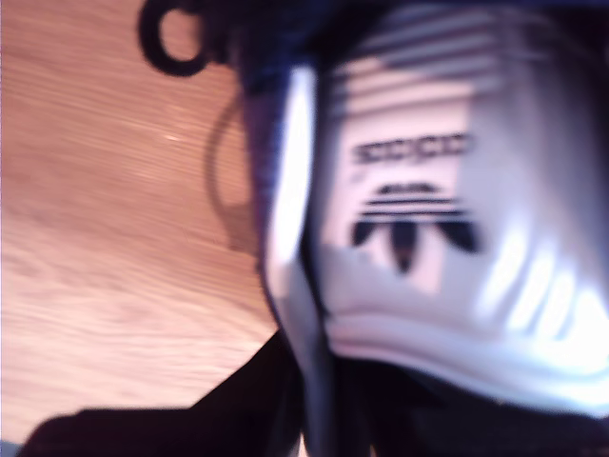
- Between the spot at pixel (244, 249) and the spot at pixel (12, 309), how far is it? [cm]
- 10.2 cm.
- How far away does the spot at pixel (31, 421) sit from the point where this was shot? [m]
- 0.202 m.
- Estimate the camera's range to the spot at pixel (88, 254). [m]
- 0.168 m.
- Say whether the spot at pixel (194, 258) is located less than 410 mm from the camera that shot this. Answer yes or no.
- Yes.
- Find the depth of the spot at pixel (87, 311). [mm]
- 178 mm.
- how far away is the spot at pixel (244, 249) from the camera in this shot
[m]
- 0.164 m.
